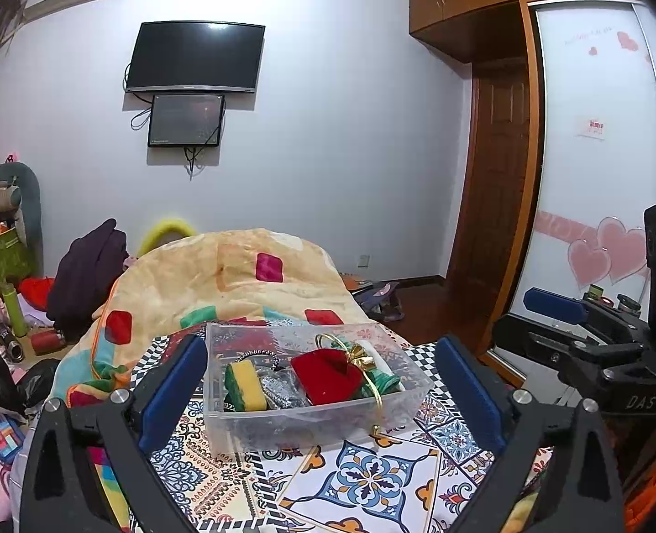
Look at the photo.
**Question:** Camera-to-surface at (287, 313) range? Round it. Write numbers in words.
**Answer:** sixty-nine centimetres

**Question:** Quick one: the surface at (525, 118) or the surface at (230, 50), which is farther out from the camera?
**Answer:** the surface at (525, 118)

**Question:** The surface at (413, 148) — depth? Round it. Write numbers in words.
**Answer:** one hundred eighty-eight centimetres

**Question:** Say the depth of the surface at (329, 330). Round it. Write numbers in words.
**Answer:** forty-one centimetres

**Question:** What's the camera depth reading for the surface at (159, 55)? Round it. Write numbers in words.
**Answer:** ninety-four centimetres

